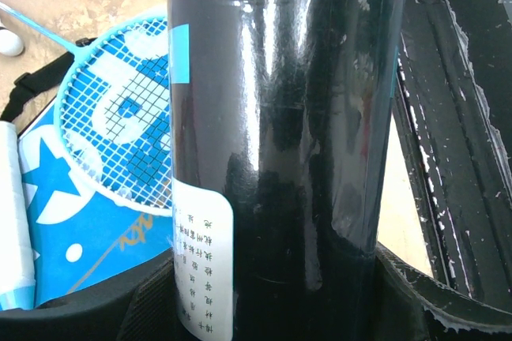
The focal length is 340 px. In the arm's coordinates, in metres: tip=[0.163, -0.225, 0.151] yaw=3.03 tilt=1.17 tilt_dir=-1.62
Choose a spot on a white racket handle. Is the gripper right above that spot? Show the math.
White racket handle: at (11, 252)
Spot straight below the gripper: (285, 245)
Gap right in the image ≈ -0.254 m
Gap up in the image ≈ 0.015 m (as if seen from straight overhead; perspective puts the point's pixel below the landing spot)
Image right, in the arm's axes = (cos(yaw), sin(yaw)) = (cos(3.03), sin(3.03)) = (-0.994, 0.111)
Image up, in the arm's axes = (-sin(yaw), cos(yaw)) = (-0.111, -0.994)
Move = gap right * image right + gap up * image up = -0.254 * (-0.994, 0.111) + 0.015 * (-0.111, -0.994) = (0.251, -0.043) m
New position = tip + move = (0.163, -0.225) + (0.251, -0.043) = (0.414, -0.268) m
Distance to move = sqrt(0.251^2 + (-0.043)^2) = 0.255 m
Lined up (within 0.02 m)? 0.255 >= 0.02, so no
